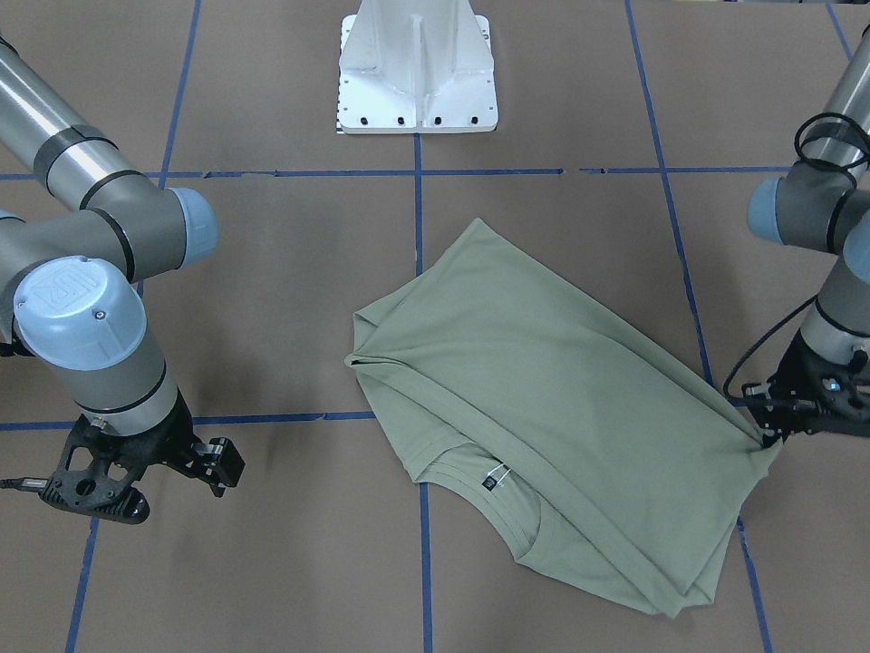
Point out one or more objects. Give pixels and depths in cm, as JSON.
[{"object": "white pedestal base", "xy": [406, 65], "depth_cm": 97.6}]
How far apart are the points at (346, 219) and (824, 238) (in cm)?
64.2
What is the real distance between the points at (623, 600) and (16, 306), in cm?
67.8
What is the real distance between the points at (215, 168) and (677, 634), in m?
0.920
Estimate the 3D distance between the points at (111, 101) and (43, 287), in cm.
74.8
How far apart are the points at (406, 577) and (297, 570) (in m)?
0.131
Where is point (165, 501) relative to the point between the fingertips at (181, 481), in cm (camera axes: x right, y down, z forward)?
-5.8, 4.5, 8.4
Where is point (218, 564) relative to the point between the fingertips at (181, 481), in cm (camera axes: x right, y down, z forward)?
1.9, 11.3, 5.6
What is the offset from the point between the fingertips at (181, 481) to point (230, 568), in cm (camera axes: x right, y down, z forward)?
3.4, 11.7, 5.4
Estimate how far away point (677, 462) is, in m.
0.801
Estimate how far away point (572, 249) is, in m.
0.959
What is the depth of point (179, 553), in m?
0.750
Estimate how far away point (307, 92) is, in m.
1.061
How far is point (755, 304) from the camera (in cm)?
92.6
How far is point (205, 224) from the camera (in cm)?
62.1
